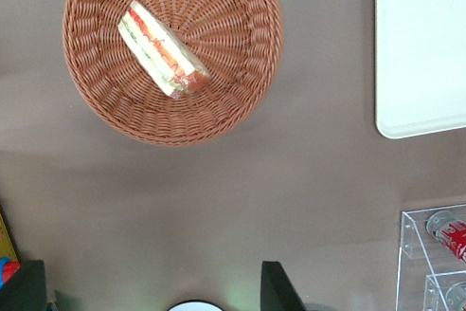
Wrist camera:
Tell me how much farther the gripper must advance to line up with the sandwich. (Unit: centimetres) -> 30.9
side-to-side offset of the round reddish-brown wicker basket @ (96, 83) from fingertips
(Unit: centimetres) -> left: 11.2
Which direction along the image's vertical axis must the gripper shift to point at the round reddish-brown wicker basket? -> up
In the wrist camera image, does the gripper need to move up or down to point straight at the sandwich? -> up
